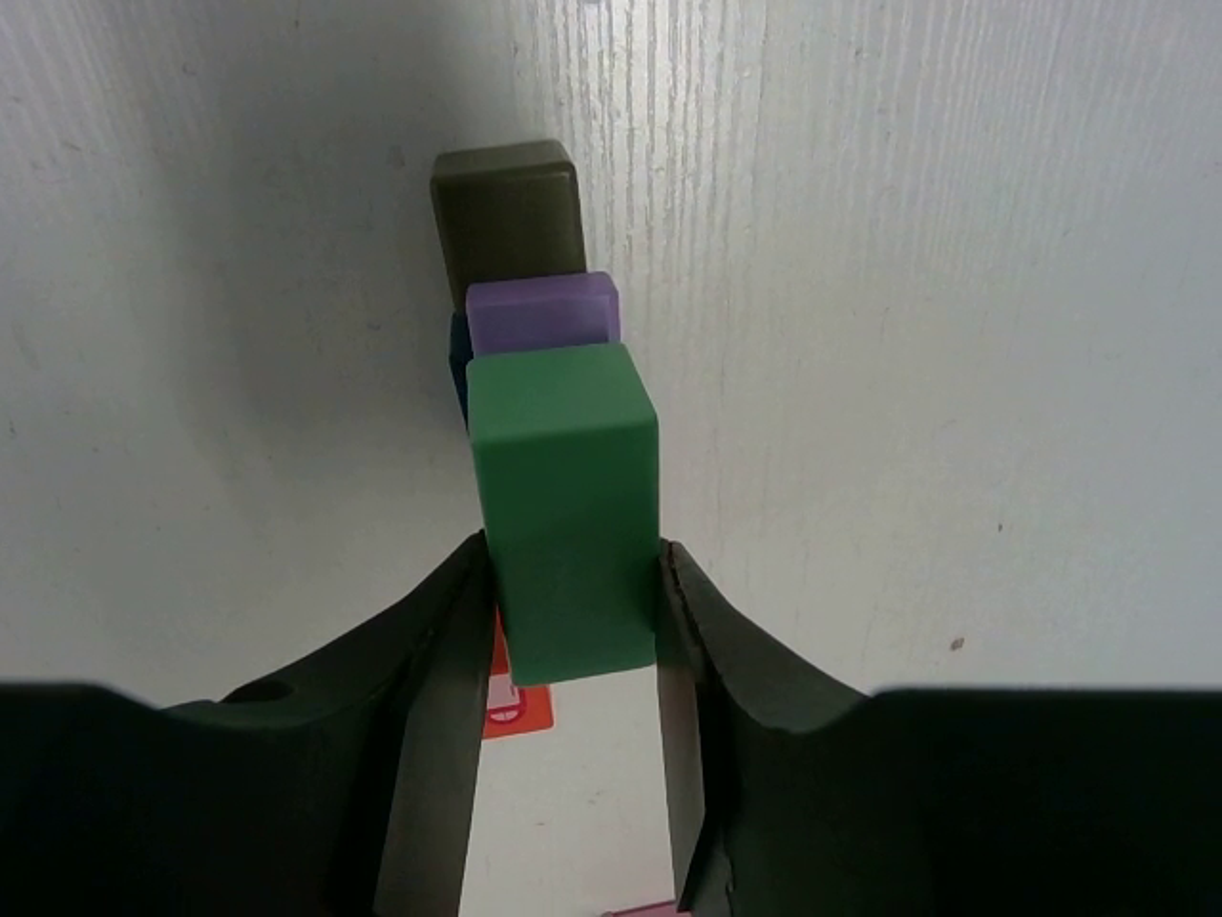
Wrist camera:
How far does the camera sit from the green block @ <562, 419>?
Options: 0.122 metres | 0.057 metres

0.122 metres

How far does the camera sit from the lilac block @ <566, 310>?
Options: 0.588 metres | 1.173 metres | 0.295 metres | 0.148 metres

0.148 metres

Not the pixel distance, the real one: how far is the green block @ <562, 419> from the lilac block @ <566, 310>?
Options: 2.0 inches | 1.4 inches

1.4 inches

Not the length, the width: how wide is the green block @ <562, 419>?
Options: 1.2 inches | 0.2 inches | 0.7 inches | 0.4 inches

1.2 inches

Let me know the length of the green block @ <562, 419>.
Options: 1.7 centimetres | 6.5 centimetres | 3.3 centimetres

6.5 centimetres

